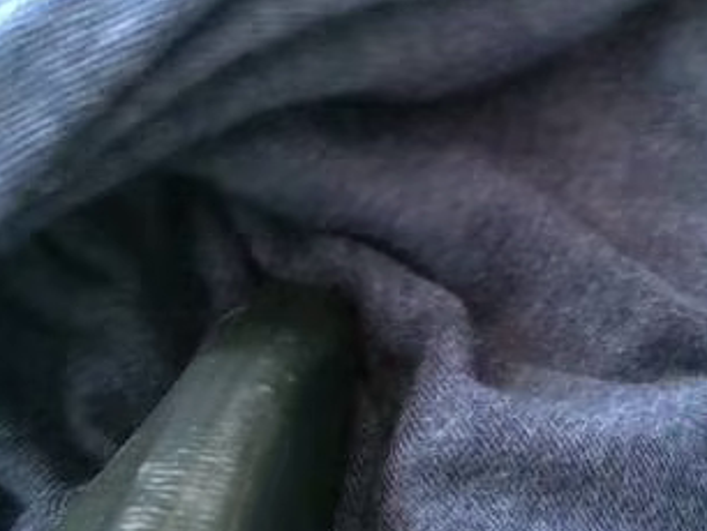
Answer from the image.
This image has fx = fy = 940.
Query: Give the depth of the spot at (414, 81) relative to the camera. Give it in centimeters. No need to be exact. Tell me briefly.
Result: The z-distance from the camera to the spot at (414, 81) is 10cm.
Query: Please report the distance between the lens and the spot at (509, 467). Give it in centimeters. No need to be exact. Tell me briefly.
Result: From the lens, the spot at (509, 467) is about 8cm away.
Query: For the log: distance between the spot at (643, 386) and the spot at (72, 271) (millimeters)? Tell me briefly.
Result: The distance from the spot at (643, 386) to the spot at (72, 271) is 55mm.
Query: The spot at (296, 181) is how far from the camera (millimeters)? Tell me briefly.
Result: In camera coordinates, the spot at (296, 181) has a depth of 94mm.
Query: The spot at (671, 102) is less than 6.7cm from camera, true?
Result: No.
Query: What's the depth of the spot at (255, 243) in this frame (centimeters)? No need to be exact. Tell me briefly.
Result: The depth of the spot at (255, 243) is 9cm.
